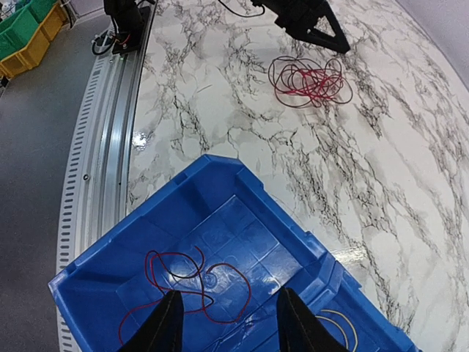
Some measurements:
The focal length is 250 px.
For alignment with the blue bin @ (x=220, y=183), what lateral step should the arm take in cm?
Left 0.9 cm
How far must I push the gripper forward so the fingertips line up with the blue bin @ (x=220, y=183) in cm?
17.4 cm
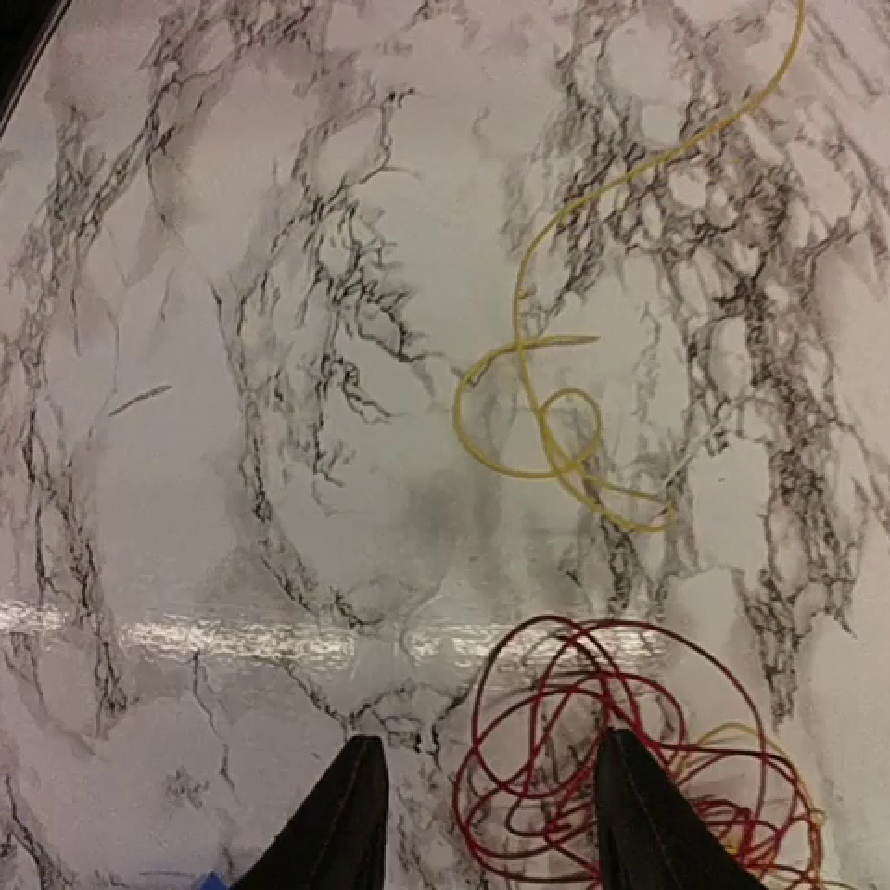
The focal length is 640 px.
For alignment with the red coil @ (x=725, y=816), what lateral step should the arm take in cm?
Right 9.8 cm
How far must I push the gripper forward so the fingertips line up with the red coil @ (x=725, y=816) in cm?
6.8 cm
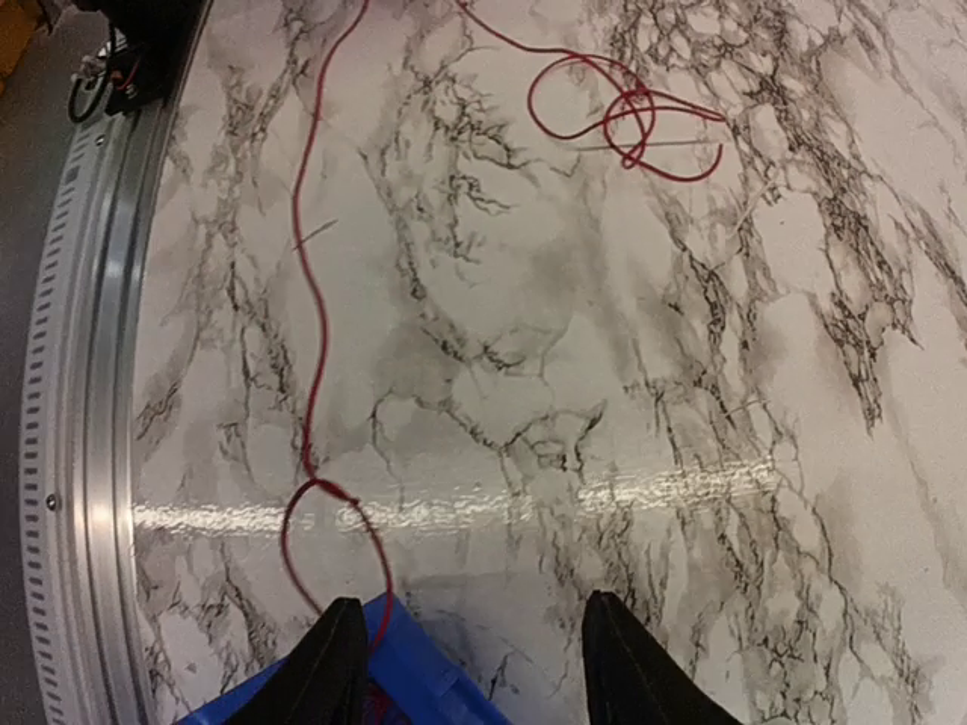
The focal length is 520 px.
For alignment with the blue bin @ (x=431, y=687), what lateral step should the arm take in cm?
Left 1.4 cm
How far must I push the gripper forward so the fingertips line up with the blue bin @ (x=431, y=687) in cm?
2.5 cm
